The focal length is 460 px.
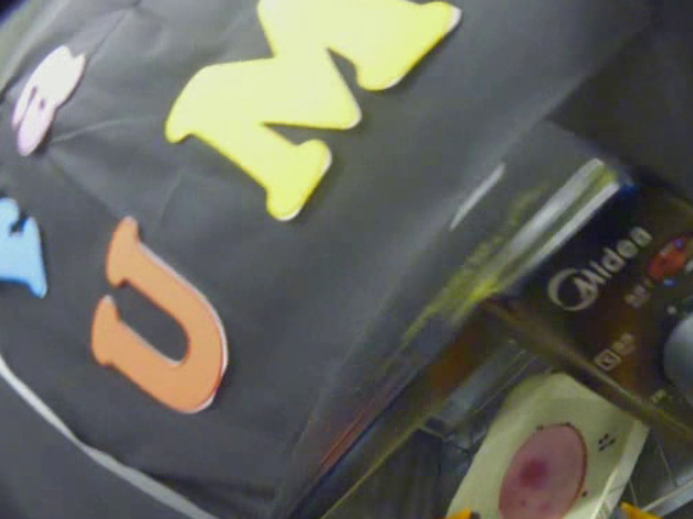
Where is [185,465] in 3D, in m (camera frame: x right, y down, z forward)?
(-0.422, 0.483, 0.892)

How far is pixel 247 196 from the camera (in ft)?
2.001

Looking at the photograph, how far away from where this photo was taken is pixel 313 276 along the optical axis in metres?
0.613

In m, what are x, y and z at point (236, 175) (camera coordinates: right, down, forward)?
(-0.162, -0.134, 0.606)

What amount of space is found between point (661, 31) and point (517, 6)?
17.0cm

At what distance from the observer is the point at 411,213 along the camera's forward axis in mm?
542

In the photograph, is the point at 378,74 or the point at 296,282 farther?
the point at 296,282

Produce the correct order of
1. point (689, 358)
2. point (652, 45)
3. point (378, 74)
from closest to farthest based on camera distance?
point (689, 358)
point (652, 45)
point (378, 74)

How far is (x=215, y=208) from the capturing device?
630mm

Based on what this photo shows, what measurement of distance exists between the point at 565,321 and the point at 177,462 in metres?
1.052

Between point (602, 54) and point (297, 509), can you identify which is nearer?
point (297, 509)

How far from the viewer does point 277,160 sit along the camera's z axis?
1.912ft

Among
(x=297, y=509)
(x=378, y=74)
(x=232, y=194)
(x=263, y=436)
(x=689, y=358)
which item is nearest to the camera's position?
(x=689, y=358)

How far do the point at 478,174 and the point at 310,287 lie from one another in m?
0.280

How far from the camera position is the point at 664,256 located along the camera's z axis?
86mm

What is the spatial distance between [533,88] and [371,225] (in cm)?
27.0

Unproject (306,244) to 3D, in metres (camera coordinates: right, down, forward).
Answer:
(-0.055, -0.023, 0.600)

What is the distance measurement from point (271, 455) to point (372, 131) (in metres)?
0.658

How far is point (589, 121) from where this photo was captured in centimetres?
43.7

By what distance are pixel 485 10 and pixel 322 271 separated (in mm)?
424

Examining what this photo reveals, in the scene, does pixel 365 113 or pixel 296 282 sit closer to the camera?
pixel 365 113

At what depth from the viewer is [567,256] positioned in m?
0.092

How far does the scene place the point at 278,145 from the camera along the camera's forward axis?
57.6 cm
